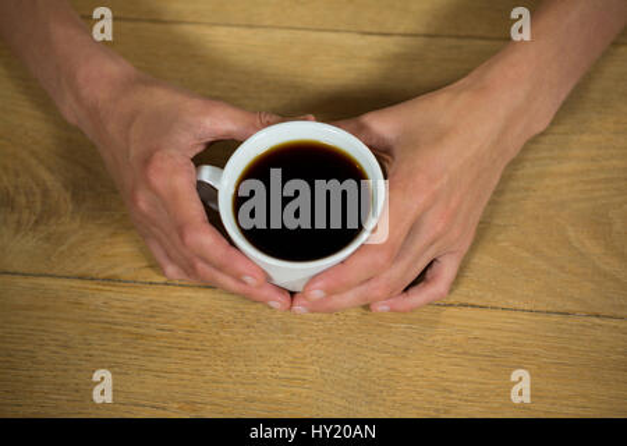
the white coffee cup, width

8.8 centimeters

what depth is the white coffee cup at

35.8 centimeters

